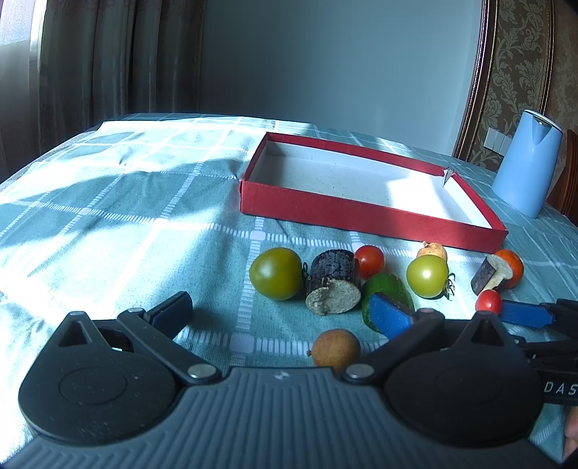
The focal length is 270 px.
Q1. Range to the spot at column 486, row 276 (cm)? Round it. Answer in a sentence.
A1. The spot at column 486, row 276 has a depth from the camera of 19 cm.

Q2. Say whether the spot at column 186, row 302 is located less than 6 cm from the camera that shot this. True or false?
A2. false

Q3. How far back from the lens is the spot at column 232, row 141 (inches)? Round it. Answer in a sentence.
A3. Relative to the camera, the spot at column 232, row 141 sits at a depth of 17 in.

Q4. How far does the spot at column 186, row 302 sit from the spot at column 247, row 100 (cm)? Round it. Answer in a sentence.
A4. As the crow flies, the spot at column 247, row 100 to the spot at column 186, row 302 is 120 cm.

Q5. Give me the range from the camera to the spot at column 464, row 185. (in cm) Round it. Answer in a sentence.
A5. From the lens, the spot at column 464, row 185 is about 35 cm away.

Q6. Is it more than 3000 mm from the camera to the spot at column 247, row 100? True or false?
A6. false

